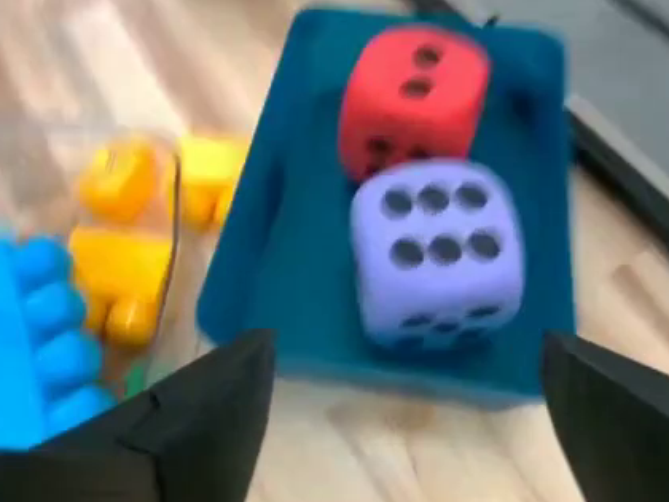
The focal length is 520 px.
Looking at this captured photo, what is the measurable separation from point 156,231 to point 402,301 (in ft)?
0.641

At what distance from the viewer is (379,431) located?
29.0 cm

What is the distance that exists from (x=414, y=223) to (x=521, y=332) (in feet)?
0.374

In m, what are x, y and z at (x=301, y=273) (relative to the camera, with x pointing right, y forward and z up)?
(-0.021, 0.341, -0.015)

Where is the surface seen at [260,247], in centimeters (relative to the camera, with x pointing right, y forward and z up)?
(-4.7, 33.4, 0.2)

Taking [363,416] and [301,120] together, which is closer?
[363,416]

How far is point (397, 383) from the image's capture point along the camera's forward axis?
0.269m

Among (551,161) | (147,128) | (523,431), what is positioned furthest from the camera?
(147,128)

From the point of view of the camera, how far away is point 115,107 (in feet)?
1.381

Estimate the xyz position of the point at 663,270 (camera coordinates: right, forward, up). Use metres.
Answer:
(0.219, 0.330, -0.013)

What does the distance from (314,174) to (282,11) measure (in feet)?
0.618

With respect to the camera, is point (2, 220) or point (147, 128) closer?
point (2, 220)

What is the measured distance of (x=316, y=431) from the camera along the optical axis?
29.1 cm

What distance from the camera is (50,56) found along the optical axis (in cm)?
45.4

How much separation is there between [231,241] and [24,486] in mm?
251

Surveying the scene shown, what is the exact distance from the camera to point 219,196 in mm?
343

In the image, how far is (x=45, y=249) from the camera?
285mm

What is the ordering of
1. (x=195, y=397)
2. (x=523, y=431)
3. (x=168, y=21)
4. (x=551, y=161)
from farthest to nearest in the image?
(x=168, y=21)
(x=551, y=161)
(x=523, y=431)
(x=195, y=397)

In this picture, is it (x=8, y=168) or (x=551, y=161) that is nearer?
(x=551, y=161)

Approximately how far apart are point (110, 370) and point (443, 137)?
236mm

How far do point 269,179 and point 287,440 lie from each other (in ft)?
0.518

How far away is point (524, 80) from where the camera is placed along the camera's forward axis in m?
0.378

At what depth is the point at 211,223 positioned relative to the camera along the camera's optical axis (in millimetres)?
351
